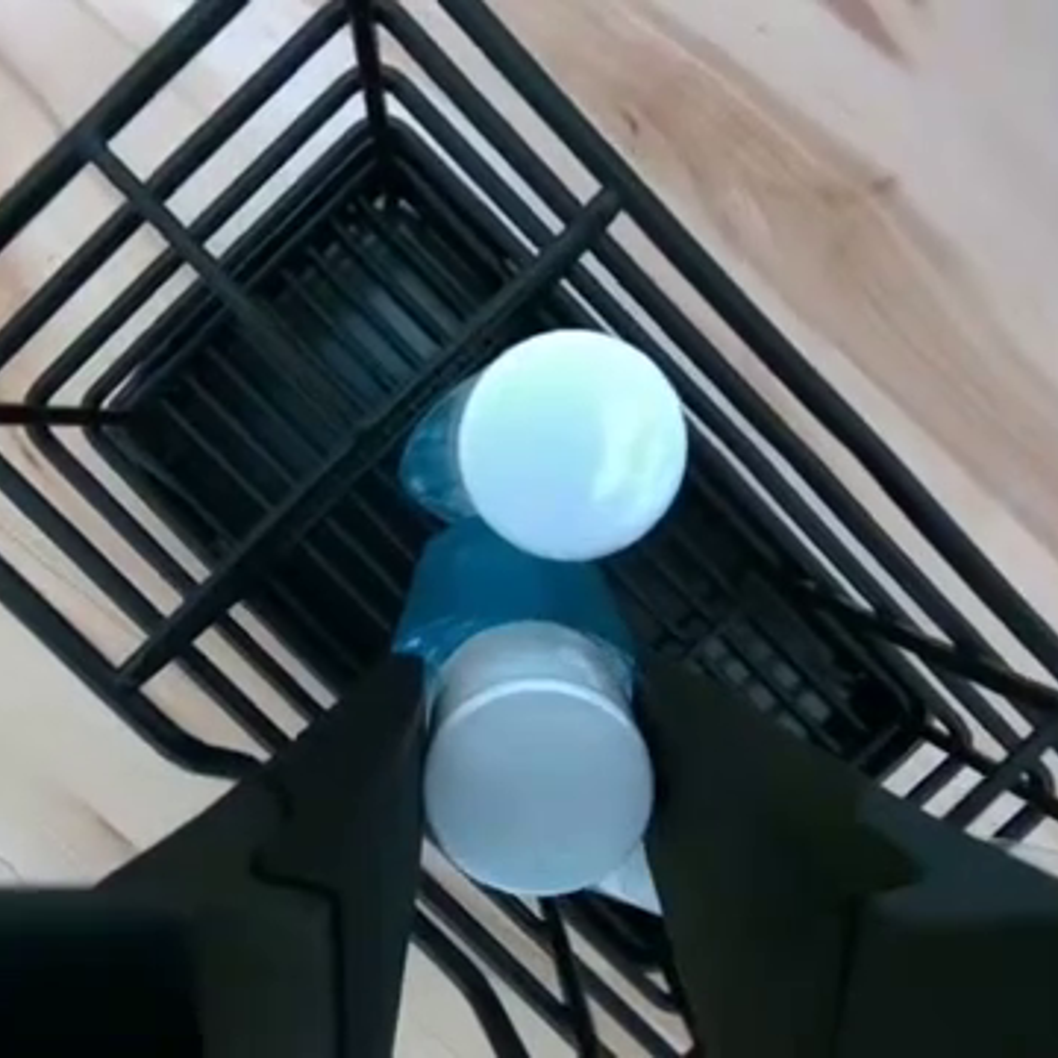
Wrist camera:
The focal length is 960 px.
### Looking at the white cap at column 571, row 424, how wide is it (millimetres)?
22mm

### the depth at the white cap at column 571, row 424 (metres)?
0.092m

